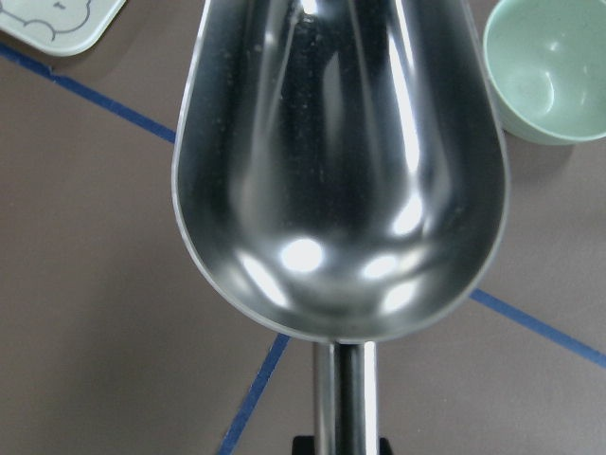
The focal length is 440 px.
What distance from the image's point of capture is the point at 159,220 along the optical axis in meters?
0.341

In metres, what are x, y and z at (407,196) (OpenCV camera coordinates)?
(0.036, -0.010, 0.151)

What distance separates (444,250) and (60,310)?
291 mm

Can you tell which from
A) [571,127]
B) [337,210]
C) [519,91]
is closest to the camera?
[337,210]

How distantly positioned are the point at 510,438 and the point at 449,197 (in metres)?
0.280

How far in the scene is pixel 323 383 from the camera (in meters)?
0.115

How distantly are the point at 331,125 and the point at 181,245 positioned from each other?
0.723 ft

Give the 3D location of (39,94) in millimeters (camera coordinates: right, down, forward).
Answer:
(-211, -105, 348)

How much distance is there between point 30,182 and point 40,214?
0.027 metres

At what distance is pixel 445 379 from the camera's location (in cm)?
34.2

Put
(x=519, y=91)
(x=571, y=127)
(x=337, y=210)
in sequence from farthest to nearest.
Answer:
(x=519, y=91), (x=571, y=127), (x=337, y=210)

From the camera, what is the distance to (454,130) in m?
0.157

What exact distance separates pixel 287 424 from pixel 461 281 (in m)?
0.233

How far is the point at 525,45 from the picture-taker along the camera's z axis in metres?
0.372

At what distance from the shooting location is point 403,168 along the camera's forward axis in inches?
6.01

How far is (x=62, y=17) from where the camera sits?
0.360 meters

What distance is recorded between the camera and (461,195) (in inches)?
6.01

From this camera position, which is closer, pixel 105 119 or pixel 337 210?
pixel 337 210

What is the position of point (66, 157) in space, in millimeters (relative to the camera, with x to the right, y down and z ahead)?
(-185, -53, 342)

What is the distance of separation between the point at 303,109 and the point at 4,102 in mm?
309

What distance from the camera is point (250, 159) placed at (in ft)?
0.496

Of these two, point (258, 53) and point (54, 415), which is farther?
point (54, 415)

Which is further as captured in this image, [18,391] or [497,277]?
[497,277]
